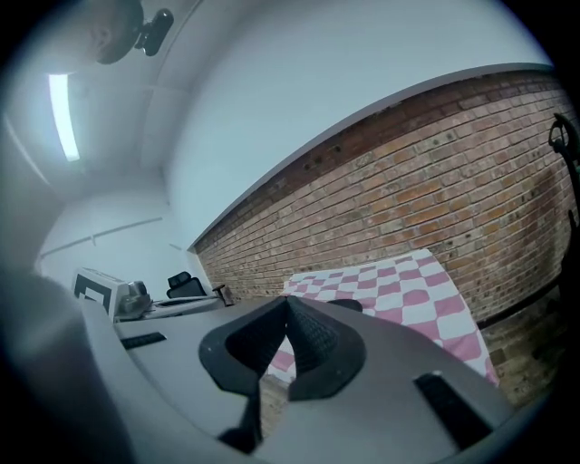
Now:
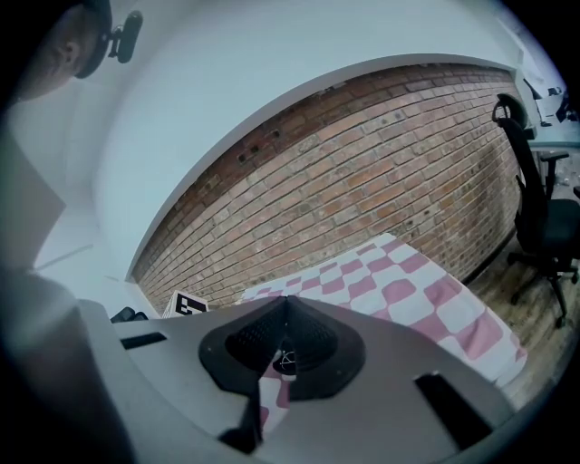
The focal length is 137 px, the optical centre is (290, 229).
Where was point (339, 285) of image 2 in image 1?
[372, 284]
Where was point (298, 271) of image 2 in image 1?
[342, 267]
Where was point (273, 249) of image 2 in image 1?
[324, 245]
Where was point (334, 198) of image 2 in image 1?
[383, 210]
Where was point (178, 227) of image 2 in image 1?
[247, 215]
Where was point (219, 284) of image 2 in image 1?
[273, 265]
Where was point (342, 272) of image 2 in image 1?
[377, 274]
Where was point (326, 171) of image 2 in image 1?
[378, 186]
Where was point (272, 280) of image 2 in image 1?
[318, 270]
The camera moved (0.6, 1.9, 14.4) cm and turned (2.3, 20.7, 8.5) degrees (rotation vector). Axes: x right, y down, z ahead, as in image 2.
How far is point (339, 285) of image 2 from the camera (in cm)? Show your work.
Match in image 1: (372, 284)
Lens distortion: too large to triangulate
Depth ≈ 42.8 cm
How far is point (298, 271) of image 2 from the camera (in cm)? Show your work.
Match in image 1: (342, 267)
Lens distortion: small
Without the rotation = (342, 267) rotated by (-2.3, -20.7, -8.5) degrees = (296, 266)
Shift in y = 266 − 271 = -5 px, too small to triangulate
Depth ≈ 67.9 cm
